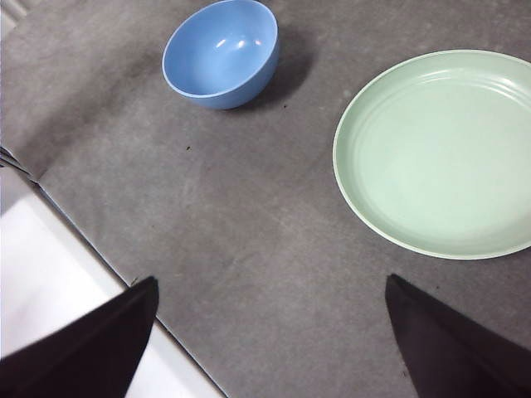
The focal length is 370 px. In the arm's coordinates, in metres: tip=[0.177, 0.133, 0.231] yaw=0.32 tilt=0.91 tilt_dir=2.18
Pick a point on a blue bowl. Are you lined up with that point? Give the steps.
Blue bowl: at (220, 58)
Spot straight below the gripper: (358, 352)
Error right in the picture ≈ -0.133 m
Error up in the picture ≈ 0.340 m
Picture right, in the arm's axes = (cos(yaw), sin(yaw)) = (cos(0.32), sin(0.32)) = (0.949, 0.315)
Picture up, in the arm's axes = (-sin(yaw), cos(yaw)) = (-0.315, 0.949)
Move = error right * picture right + error up * picture up = -0.133 * (0.949, 0.315) + 0.340 * (-0.315, 0.949) = (-0.233, 0.281) m
New position = tip + move = (0.177, 0.133) + (-0.233, 0.281) = (-0.056, 0.414) m
Length of the move = sqrt((-0.233)^2 + 0.281^2) = 0.365 m
Lined up (within 0.02 m)? 0.365 >= 0.02, so no
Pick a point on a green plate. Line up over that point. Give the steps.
Green plate: at (432, 143)
Spot straight below the gripper: (358, 352)
Error right in the picture ≈ 0.086 m
Error up in the picture ≈ 0.177 m
Picture right, in the arm's axes = (cos(yaw), sin(yaw)) = (cos(0.32), sin(0.32)) = (0.949, 0.315)
Picture up, in the arm's axes = (-sin(yaw), cos(yaw)) = (-0.315, 0.949)
Move = error right * picture right + error up * picture up = 0.086 * (0.949, 0.315) + 0.177 * (-0.315, 0.949) = (0.026, 0.195) m
New position = tip + move = (0.177, 0.133) + (0.026, 0.195) = (0.203, 0.328) m
Length of the move = sqrt(0.026^2 + 0.195^2) = 0.197 m
Lined up before moving (within 0.02 m)? 0.197 >= 0.02, so no
